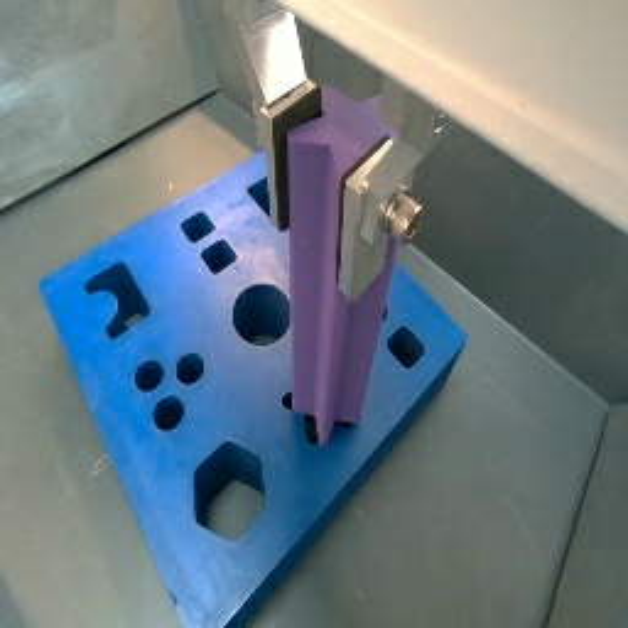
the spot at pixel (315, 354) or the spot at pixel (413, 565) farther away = the spot at pixel (413, 565)
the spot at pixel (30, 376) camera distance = 29.8 centimeters
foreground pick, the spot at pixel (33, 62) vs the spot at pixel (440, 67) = the spot at pixel (440, 67)
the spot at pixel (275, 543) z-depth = 20.7 centimeters
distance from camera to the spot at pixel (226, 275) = 29.4 centimeters
